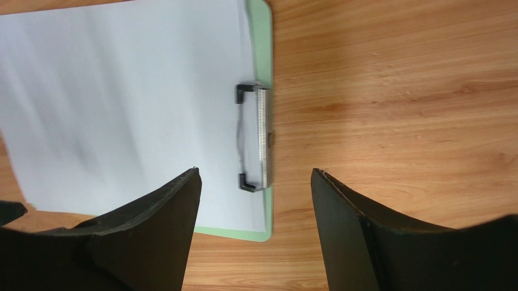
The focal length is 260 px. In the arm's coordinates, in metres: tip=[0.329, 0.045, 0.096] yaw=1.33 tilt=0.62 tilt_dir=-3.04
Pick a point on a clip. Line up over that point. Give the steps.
Clip: pixel (258, 136)
Going straight down, the gripper lands at: (277, 137)
Error right in the picture ≈ -0.016 m
Error up in the picture ≈ 0.001 m
Picture right, in the arm's axes = (cos(yaw), sin(yaw)) = (cos(1.33), sin(1.33)) = (0.238, 0.971)
Picture up, in the arm's axes = (-sin(yaw), cos(yaw)) = (-0.971, 0.238)
Move = error right * picture right + error up * picture up = -0.016 * (0.238, 0.971) + 0.001 * (-0.971, 0.238) = (-0.005, -0.015) m
Target = tip + move = (0.329, 0.045) + (-0.005, -0.015) = (0.324, 0.030) m
Length of the move = sqrt((-0.005)^2 + (-0.015)^2) = 0.016 m
Already lined up (within 0.02 m)? 0.016 < 0.02, so yes
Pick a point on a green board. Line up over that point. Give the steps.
Green board: pixel (262, 60)
Going straight down, the gripper lands at: (277, 137)
Error right in the picture ≈ -0.011 m
Error up in the picture ≈ 0.063 m
Picture right, in the arm's axes = (cos(yaw), sin(yaw)) = (cos(1.33), sin(1.33)) = (0.238, 0.971)
Picture up, in the arm's axes = (-sin(yaw), cos(yaw)) = (-0.971, 0.238)
Move = error right * picture right + error up * picture up = -0.011 * (0.238, 0.971) + 0.063 * (-0.971, 0.238) = (-0.064, 0.004) m
Target = tip + move = (0.329, 0.045) + (-0.064, 0.004) = (0.265, 0.049) m
Length of the move = sqrt((-0.064)^2 + 0.004^2) = 0.064 m
Already lined up (within 0.02 m)? 0.064 >= 0.02, so no
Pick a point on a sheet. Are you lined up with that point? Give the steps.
Sheet: pixel (121, 91)
Going straight down, the gripper lands at: (277, 137)
Error right in the picture ≈ -0.146 m
Error up in the picture ≈ 0.038 m
Picture right, in the arm's axes = (cos(yaw), sin(yaw)) = (cos(1.33), sin(1.33)) = (0.238, 0.971)
Picture up, in the arm's axes = (-sin(yaw), cos(yaw)) = (-0.971, 0.238)
Move = error right * picture right + error up * picture up = -0.146 * (0.238, 0.971) + 0.038 * (-0.971, 0.238) = (-0.072, -0.133) m
Target = tip + move = (0.329, 0.045) + (-0.072, -0.133) = (0.257, -0.088) m
Length of the move = sqrt((-0.072)^2 + (-0.133)^2) = 0.151 m
Lined up (within 0.02 m)? 0.151 >= 0.02, so no
